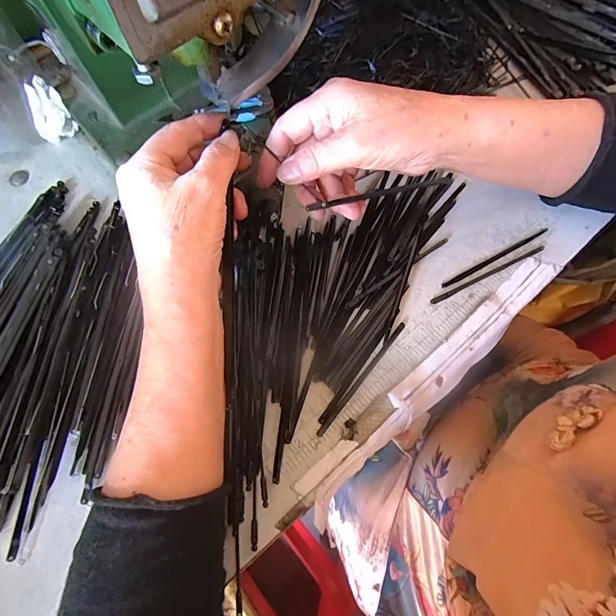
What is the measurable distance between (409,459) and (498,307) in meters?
0.188

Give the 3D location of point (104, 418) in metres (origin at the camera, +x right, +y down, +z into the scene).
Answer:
(-0.140, 0.076, 0.244)

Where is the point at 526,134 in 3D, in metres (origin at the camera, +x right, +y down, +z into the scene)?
(0.136, -0.108, 0.220)

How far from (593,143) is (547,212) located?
0.071 meters

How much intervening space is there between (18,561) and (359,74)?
45.2cm

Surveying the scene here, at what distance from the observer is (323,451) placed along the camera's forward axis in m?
0.236

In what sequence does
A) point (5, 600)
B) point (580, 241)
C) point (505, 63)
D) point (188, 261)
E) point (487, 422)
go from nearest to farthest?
point (188, 261) → point (5, 600) → point (580, 241) → point (487, 422) → point (505, 63)

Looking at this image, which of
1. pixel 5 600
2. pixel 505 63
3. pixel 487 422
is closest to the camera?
pixel 5 600

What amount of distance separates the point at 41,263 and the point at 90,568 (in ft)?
0.692

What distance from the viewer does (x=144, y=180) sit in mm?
191

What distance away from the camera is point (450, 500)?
0.287 m

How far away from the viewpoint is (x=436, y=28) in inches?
13.21

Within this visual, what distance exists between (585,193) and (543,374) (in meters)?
0.167

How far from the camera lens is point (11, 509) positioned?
226mm

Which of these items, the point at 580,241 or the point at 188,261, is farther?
the point at 580,241

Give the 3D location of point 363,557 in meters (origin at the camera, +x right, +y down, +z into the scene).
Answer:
(0.054, 0.240, 0.341)

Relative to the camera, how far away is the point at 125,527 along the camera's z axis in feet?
0.494

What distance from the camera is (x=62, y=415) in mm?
243

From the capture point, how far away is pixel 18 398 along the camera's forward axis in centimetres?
24.3

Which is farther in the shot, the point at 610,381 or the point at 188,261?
the point at 610,381

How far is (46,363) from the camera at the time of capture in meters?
0.251

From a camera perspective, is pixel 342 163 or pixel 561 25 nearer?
pixel 342 163

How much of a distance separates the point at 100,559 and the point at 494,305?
272 millimetres
